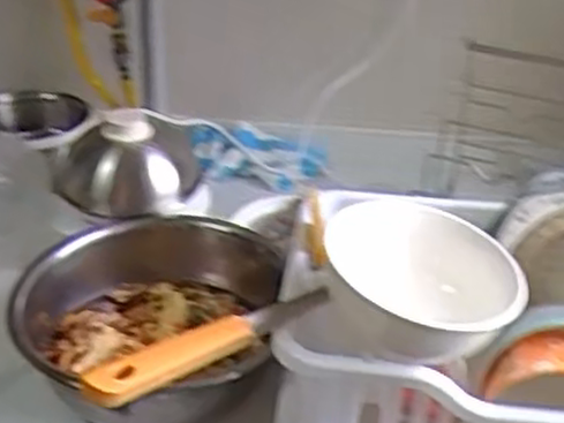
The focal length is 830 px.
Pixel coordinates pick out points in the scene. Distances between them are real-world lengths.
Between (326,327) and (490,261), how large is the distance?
146mm

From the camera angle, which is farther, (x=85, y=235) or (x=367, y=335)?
(x=85, y=235)

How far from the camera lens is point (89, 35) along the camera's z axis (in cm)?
104.9

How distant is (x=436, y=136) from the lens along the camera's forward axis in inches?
43.64

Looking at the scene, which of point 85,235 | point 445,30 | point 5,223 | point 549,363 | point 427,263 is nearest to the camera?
point 549,363

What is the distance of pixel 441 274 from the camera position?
2.236ft

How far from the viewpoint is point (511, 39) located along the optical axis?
42.12 inches

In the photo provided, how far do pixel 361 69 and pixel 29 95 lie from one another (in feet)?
1.477

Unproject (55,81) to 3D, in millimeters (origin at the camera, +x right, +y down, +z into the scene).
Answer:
(-297, -173, 1109)

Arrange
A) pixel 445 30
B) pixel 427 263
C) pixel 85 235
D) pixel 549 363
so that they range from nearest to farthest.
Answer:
pixel 549 363, pixel 427 263, pixel 85 235, pixel 445 30

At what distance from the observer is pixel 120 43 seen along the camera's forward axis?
104.4cm

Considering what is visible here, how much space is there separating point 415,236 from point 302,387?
0.541 ft

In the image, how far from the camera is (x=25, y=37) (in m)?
1.080

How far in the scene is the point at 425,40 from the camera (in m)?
1.071

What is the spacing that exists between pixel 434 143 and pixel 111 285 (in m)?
0.487

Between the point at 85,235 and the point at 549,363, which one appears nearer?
the point at 549,363

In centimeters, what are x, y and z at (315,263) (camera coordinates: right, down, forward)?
(3.0, 4.6, 74.1)

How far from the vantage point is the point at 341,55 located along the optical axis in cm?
113.8

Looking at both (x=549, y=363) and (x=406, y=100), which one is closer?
(x=549, y=363)

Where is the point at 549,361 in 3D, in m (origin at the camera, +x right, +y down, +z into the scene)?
(0.204, 0.115, 0.627)

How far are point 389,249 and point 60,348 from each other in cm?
33.3

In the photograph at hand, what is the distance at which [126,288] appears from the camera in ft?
2.864

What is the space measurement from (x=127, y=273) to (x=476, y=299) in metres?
0.377
